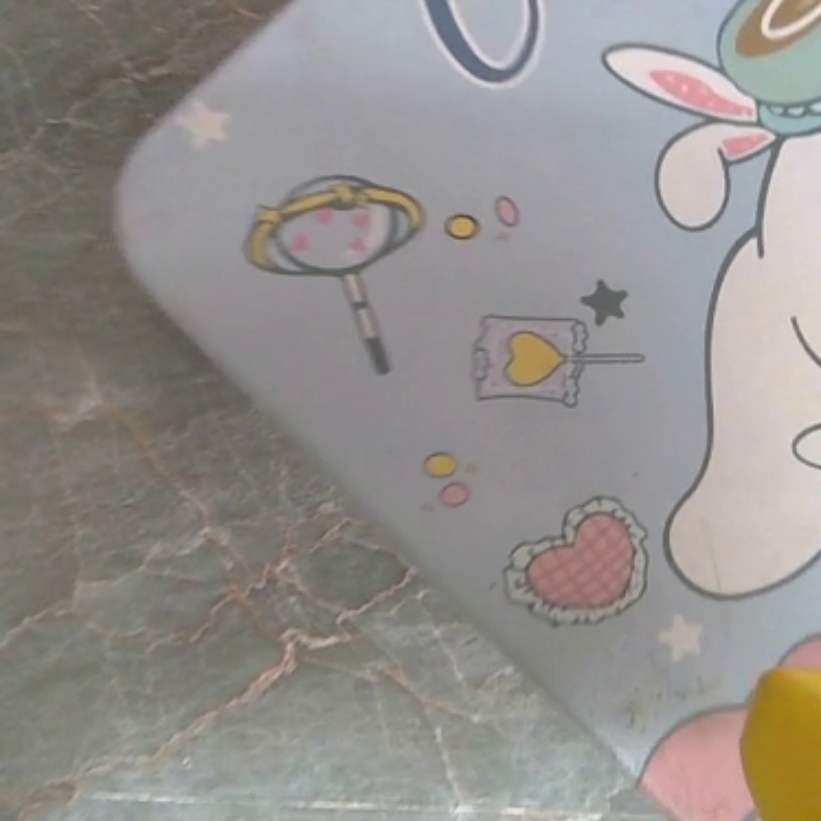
The gripper's remaining advance to be level with the tin at (600, 299) is 3.7 cm.
Measured in the wrist cam image, the tin at (600, 299)'s vertical distance from the end effector's aim line is 3.4 cm up.
With the gripper as reference, the tin at (600, 299) sits to the right.
